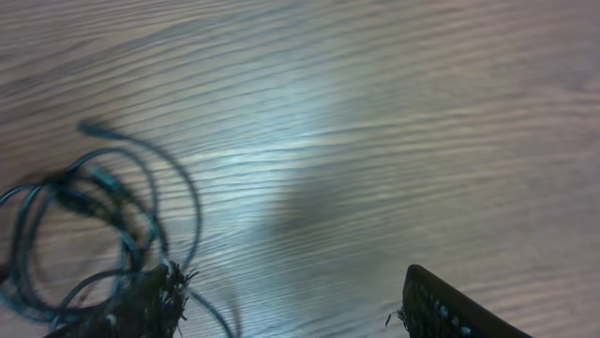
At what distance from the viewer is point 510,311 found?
0.282m

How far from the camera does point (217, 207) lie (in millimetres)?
273

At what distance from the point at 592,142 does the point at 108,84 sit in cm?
45.2

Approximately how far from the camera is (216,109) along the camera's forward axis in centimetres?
27.4

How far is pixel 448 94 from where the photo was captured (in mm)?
281

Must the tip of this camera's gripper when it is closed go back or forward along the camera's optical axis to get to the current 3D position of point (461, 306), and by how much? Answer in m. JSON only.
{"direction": "back", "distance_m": 0.028}

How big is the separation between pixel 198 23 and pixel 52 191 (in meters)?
0.199

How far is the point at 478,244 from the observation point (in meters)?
0.281

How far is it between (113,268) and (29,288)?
7.5cm

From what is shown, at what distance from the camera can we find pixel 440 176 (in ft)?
0.918

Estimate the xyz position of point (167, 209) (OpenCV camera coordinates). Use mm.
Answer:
(-116, 38, 272)

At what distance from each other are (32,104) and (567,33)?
49.7 cm

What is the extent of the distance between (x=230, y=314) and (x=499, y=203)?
268 mm

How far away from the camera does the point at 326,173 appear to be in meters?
0.277

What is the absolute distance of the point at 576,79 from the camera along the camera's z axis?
0.285 meters

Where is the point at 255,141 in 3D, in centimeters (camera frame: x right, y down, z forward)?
(-3.8, -2.4, 27.5)

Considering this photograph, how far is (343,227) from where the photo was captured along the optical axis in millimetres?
277

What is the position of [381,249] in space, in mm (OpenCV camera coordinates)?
(77, 74, 278)

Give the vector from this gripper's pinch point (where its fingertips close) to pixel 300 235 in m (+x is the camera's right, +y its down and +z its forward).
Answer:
(0.003, 0.026, 0.181)

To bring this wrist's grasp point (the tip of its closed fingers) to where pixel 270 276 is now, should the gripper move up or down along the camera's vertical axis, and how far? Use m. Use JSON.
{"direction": "down", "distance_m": 0.063}

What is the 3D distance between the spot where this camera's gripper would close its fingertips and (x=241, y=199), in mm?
186

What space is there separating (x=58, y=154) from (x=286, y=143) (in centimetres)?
20.4
